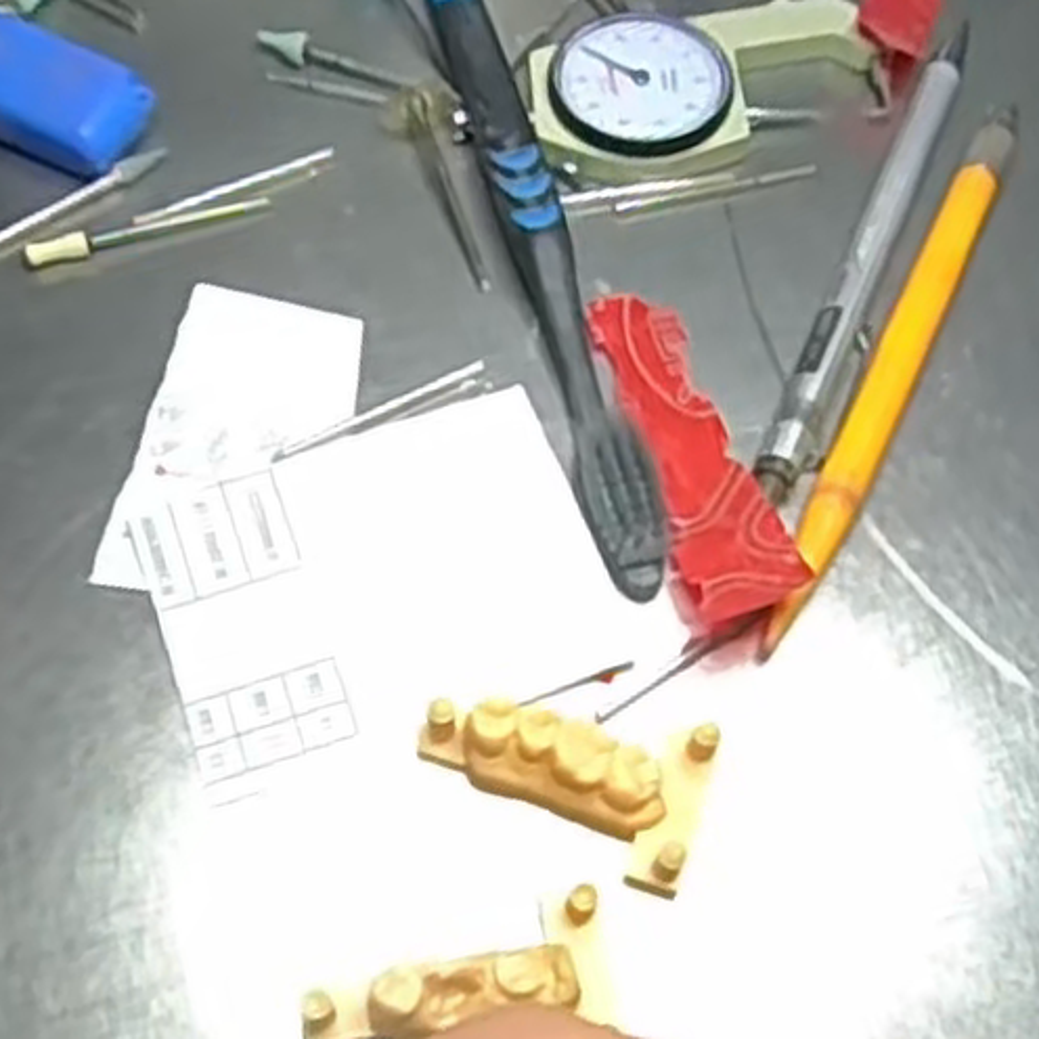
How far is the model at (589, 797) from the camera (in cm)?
22.8
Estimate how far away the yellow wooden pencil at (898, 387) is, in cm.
26.9
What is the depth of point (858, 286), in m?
0.278
